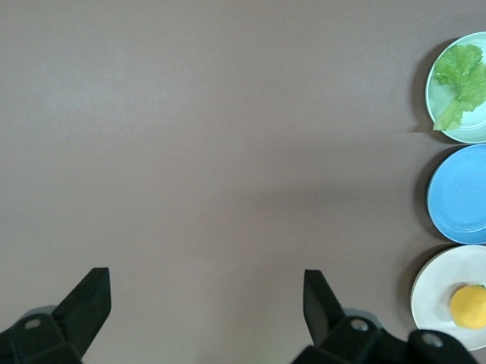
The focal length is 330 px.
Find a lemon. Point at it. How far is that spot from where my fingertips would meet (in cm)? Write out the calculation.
Where the fingertips would meet: at (206, 288), depth ~ 16.4 cm
Lemon: at (472, 306), depth ~ 63.3 cm
Ahead = object depth - fingertip depth = 63.3 - 16.4 = 46.9 cm
Right of the fingertips ~ 48.5 cm
Down from the fingertips ~ 21.3 cm
Straight-line distance = sqrt(ahead**2 + right**2 + down**2) = sqrt(46.9**2 + 48.5**2 + 21.3**2) = 70.7 cm
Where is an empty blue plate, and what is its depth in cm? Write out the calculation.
Position in the image: (462, 194)
Opposite edges: (460, 148), (460, 243)
Apparent span = 243 - 148 = 95 px
Physical span ~ 19.0 cm
Distance = focal length * physical span / apparent span = 330 * 19.0 / 95 = 66.0 cm
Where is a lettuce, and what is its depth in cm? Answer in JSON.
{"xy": [462, 85], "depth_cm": 60.2}
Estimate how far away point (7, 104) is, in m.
0.600
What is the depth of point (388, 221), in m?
0.657
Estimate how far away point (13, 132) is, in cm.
60.8
